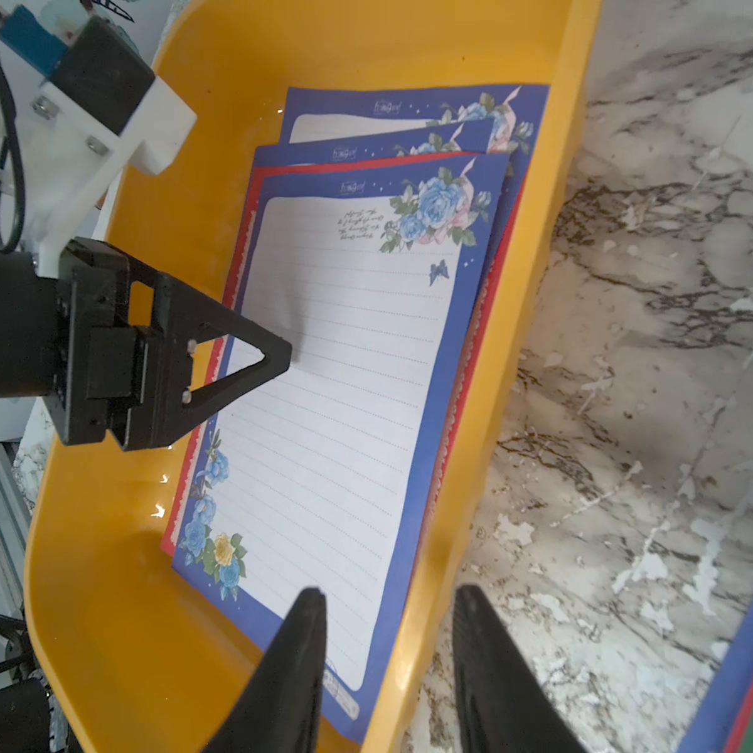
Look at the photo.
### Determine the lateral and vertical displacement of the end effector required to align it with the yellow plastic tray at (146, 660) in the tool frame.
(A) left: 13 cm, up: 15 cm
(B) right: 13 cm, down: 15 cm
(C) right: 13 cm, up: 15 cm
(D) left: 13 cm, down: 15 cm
D

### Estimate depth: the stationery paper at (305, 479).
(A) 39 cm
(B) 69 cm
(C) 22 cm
C

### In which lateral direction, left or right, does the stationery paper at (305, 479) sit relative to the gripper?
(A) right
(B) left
B

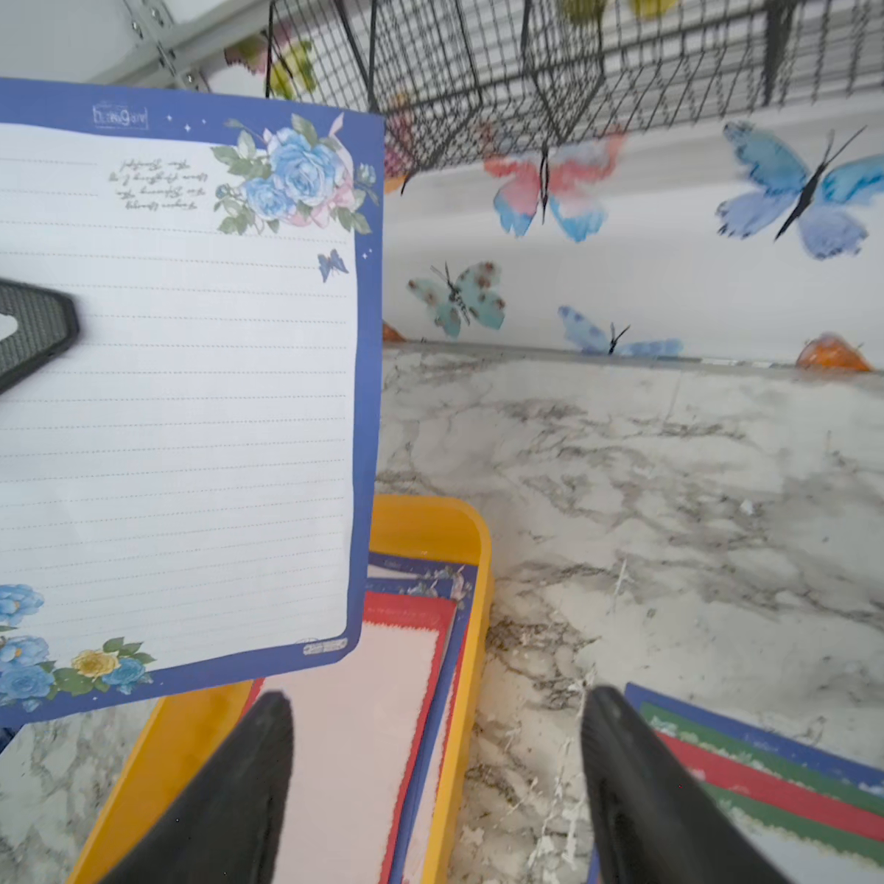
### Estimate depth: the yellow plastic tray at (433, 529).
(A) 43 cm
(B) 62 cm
A

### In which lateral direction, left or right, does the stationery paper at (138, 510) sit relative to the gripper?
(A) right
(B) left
B

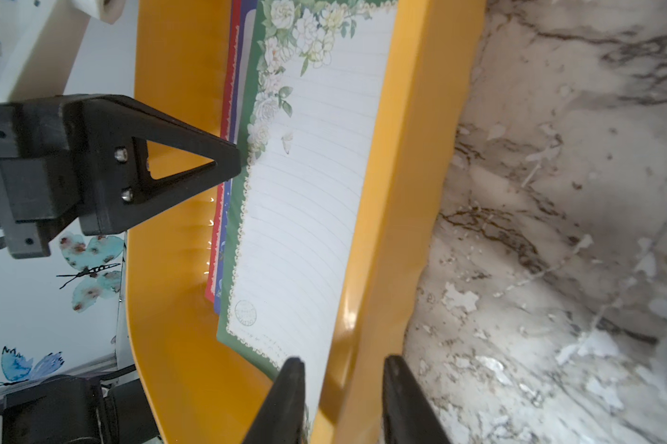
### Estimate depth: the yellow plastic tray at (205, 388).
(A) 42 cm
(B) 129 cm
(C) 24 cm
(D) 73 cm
C

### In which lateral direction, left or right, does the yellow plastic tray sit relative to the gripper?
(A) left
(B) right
A

